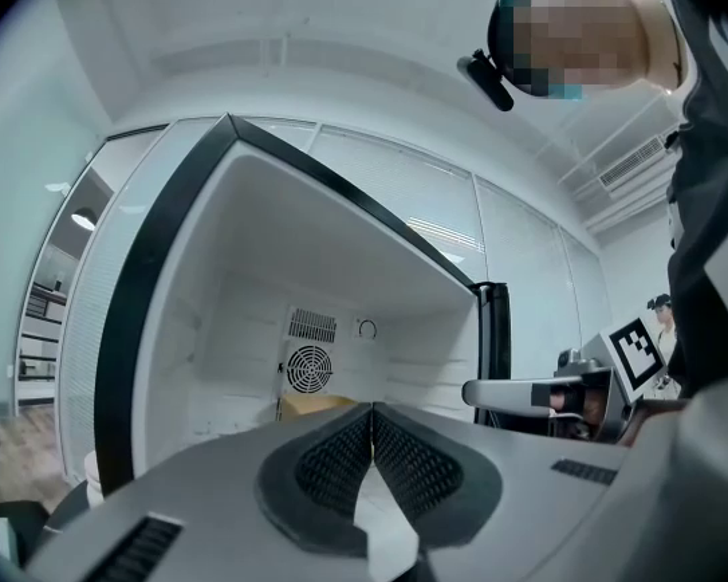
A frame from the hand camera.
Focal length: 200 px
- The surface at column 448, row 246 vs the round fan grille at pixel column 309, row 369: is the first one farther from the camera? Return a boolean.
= True
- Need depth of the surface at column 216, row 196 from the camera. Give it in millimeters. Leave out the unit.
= 109
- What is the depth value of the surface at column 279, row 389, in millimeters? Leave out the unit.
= 287
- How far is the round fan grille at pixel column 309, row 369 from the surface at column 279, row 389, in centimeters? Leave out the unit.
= 5.8
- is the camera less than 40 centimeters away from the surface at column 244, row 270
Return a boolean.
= True
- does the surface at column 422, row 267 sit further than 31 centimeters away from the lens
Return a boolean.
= False
